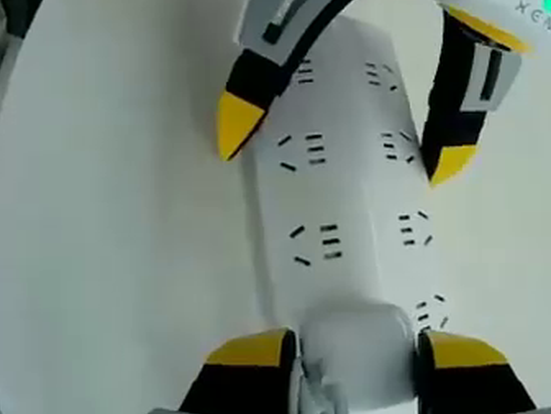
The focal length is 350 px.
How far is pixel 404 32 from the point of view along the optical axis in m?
0.226

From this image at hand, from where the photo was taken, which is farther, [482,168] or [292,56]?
[482,168]

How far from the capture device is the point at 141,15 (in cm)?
19.9

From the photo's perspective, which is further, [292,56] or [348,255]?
[348,255]

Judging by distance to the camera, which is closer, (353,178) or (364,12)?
(353,178)

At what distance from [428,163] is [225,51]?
0.140 meters

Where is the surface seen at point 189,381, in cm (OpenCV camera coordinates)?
(-4.8, 8.8, 15.8)

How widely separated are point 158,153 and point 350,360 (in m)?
0.143

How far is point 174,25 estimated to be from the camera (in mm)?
201

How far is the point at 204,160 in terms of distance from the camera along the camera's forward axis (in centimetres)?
18.4

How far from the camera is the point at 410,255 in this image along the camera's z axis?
155 mm

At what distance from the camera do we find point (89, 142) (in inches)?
6.98

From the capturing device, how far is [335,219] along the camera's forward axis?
0.514 ft

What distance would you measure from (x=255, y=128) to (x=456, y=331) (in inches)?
6.46

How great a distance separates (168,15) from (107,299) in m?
0.177

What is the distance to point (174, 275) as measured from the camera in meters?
0.169

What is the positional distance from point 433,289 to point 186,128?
0.154 m

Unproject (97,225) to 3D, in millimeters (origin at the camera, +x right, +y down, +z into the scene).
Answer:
(-96, 11, 169)

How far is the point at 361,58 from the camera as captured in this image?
0.581 ft

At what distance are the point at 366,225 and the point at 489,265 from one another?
0.108 meters

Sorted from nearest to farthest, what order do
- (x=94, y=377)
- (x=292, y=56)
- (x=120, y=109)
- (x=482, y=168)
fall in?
(x=292, y=56) → (x=94, y=377) → (x=120, y=109) → (x=482, y=168)

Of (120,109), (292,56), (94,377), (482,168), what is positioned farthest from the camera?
(482,168)

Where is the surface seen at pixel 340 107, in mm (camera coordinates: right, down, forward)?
(32, -51, 170)
